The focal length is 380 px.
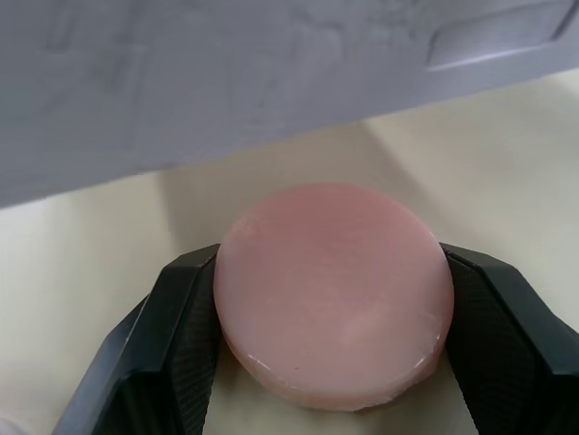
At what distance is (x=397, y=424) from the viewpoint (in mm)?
76

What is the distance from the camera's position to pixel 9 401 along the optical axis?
3.15 inches

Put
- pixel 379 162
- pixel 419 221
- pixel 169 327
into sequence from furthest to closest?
pixel 379 162
pixel 419 221
pixel 169 327

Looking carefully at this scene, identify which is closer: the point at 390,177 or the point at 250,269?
the point at 250,269

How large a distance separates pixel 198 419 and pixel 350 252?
0.149ft

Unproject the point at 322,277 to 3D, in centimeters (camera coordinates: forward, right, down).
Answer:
(8.2, 0.7, 1.3)

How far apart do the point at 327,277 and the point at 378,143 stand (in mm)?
61

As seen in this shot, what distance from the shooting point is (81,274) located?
0.320ft

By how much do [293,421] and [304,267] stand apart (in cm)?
3.2

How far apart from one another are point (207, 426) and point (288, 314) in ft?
0.09

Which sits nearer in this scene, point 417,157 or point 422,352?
point 422,352

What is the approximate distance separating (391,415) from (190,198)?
75mm

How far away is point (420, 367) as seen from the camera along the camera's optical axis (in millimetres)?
73

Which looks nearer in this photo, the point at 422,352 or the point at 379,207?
the point at 422,352

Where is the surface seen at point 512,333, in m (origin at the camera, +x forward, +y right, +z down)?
(0.063, 0.037, 0.019)

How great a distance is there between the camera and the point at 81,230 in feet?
0.36

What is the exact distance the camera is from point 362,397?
71mm

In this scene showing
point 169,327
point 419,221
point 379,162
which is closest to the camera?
point 169,327

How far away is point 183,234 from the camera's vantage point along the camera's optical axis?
0.10 m

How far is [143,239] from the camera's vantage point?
10.2cm

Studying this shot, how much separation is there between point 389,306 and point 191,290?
0.131ft

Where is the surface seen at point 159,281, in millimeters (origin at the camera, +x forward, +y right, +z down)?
(77, -26, 13)

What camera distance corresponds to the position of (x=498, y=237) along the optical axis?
0.318ft
